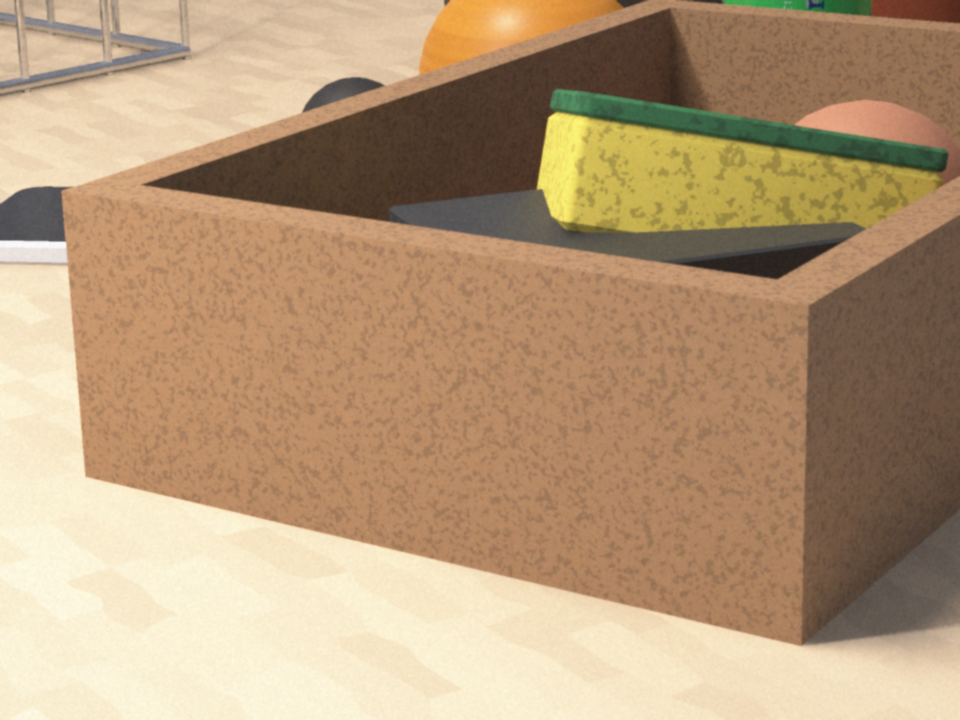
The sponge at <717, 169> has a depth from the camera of 583mm.
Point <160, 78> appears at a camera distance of 1079mm.
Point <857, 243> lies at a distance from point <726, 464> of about 60mm.
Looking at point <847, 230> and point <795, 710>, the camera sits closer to point <795, 710>.
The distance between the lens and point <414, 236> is 528mm.
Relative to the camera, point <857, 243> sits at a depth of 514mm.
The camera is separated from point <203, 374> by 567mm.
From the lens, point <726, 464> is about 493mm away.
